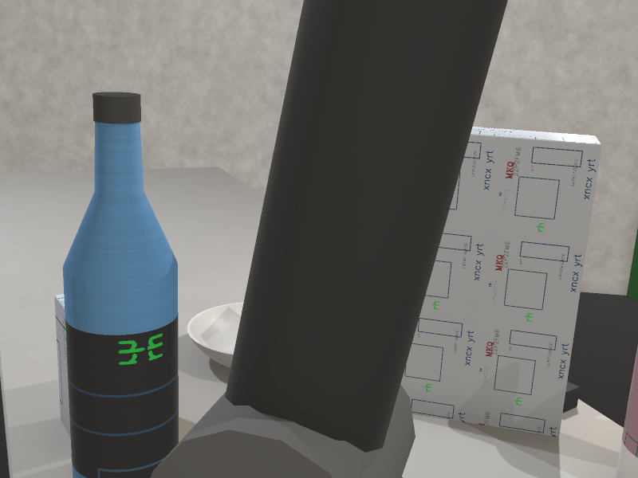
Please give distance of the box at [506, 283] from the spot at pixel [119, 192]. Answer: about 34.7 cm
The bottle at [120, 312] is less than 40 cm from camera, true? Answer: no
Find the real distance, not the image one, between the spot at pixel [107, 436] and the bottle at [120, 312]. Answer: about 9.0 cm
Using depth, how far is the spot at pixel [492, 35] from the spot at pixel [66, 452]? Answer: about 51.1 cm
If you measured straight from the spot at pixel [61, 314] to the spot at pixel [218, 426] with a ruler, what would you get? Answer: about 36.7 cm
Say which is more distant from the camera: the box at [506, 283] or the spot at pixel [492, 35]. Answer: the box at [506, 283]
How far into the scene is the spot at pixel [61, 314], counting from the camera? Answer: about 64.0 cm
